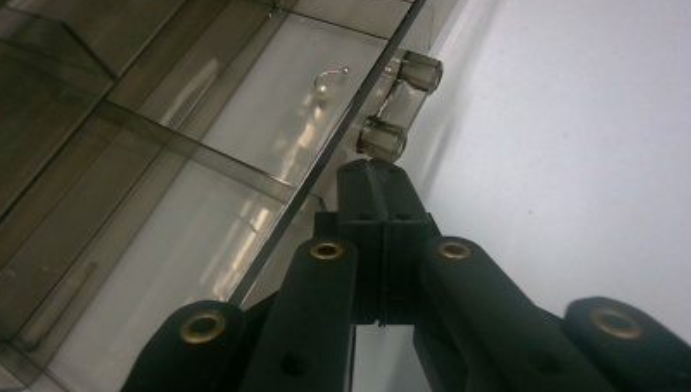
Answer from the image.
Comparing point (437, 285) and point (382, 30), the smaller distance from the camera belongs to point (437, 285).
How much farther the small hook at (323, 87) is than point (358, 140) from the camera: 37 mm.
The segment joining the small hook at (323, 87) and point (382, 30) has a length of 33 mm.
Point (577, 37) sits 131 mm from the camera.
